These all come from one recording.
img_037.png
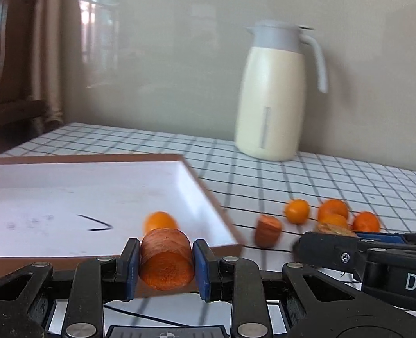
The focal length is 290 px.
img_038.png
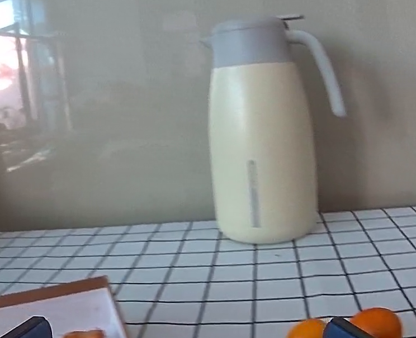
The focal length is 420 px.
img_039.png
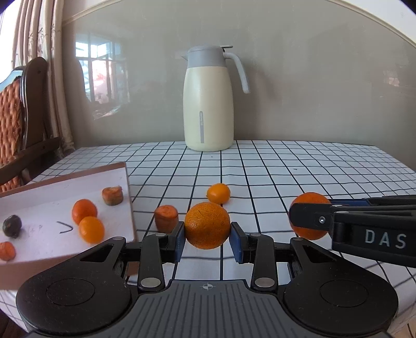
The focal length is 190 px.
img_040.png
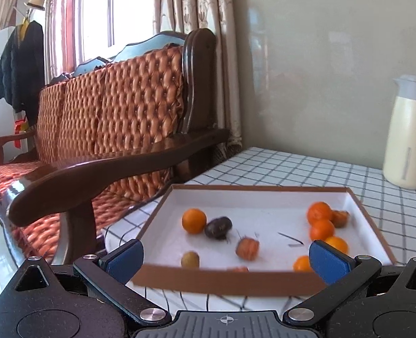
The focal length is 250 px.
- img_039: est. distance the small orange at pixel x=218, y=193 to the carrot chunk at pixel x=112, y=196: 16.3 cm
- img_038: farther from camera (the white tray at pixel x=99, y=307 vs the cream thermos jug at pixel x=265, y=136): The cream thermos jug
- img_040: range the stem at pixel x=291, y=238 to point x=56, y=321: 36.1 cm
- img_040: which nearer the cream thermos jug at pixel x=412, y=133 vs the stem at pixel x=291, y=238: The stem
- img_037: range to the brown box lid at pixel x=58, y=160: 34.6 cm
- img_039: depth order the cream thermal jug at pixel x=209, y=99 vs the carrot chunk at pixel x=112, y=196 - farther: The cream thermal jug
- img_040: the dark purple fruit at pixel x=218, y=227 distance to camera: 36.1 cm
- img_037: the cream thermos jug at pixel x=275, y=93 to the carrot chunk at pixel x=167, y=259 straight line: 45.8 cm
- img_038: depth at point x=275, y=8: 57.8 cm
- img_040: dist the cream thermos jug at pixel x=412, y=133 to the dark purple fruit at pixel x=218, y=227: 47.7 cm
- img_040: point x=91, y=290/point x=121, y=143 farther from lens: Point x=121, y=143
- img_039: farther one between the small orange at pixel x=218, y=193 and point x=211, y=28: Point x=211, y=28
